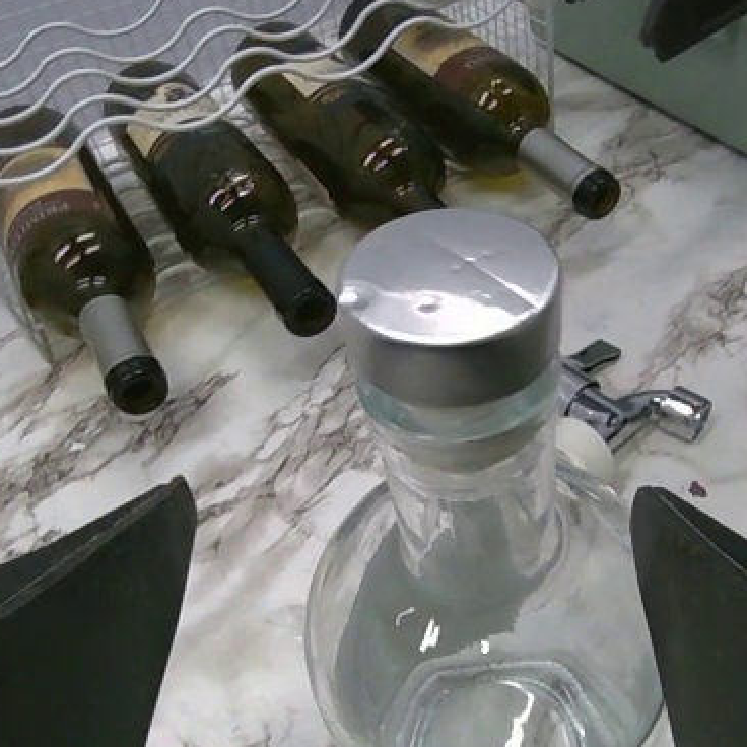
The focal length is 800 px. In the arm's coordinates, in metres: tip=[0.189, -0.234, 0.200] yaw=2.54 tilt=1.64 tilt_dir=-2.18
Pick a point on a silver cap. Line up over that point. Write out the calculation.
Silver cap: at (451, 293)
Going straight down, the gripper lands at: (411, 506)
Error right in the image ≈ 0.013 m
Error up in the image ≈ -0.001 m
Image right, in the arm's axes = (cos(yaw), sin(yaw)) = (cos(2.54), sin(2.54)) = (-0.824, 0.566)
Image up, in the arm's axes = (-sin(yaw), cos(yaw)) = (-0.566, -0.824)
Move = error right × image right + error up × image up = 0.013 × (-0.824, 0.566) + (-0.001) × (-0.566, -0.824) = (-0.010, 0.008) m
Goal = tip + move = (0.189, -0.234) + (-0.010, 0.008) = (0.179, -0.226) m
Distance to move = √((-0.010)² + 0.008²) = 0.013 m
Lined up before moving (within 0.02 m)? 0.013 < 0.02, so yes
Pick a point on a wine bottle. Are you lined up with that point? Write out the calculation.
Wine bottle: at (222, 193)
Going straight down, the gripper lands at: (411, 506)
Error right in the image ≈ -0.134 m
Error up in the image ≈ 0.313 m
Image right, in the arm's axes = (cos(yaw), sin(yaw)) = (cos(2.54), sin(2.54)) = (-0.824, 0.566)
Image up, in the arm's axes = (-sin(yaw), cos(yaw)) = (-0.566, -0.824)
Move = error right × image right + error up × image up = -0.134 × (-0.824, 0.566) + 0.313 × (-0.566, -0.824) = (-0.067, -0.334) m
Goal = tip + move = (0.189, -0.234) + (-0.067, -0.334) = (0.122, -0.568) m
Distance to move = √((-0.067)² + (-0.334)²) = 0.341 m
Lined up (within 0.02 m)? 0.341 ≥ 0.02, so no
